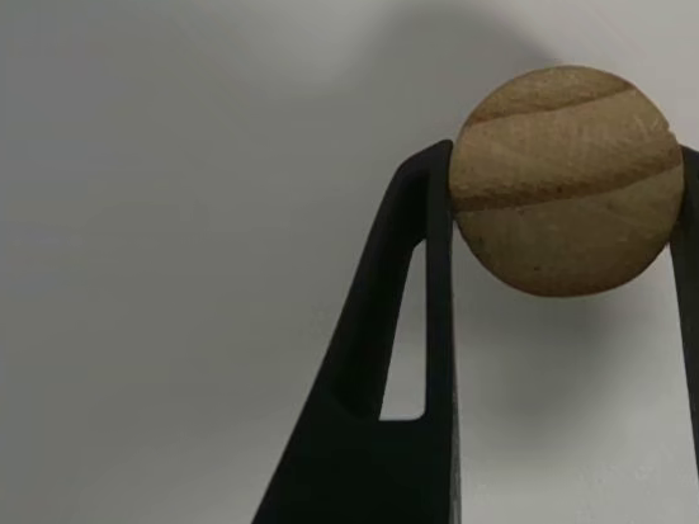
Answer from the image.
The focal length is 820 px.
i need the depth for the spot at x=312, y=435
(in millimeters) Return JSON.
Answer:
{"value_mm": 79}
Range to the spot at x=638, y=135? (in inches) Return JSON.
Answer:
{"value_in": 4.1}
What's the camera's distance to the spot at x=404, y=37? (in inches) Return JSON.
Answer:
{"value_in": 6.0}
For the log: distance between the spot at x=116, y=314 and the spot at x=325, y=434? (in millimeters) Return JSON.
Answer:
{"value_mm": 107}
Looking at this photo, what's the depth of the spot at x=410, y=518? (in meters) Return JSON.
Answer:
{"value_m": 0.070}
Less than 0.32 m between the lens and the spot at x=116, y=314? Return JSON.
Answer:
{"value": true}
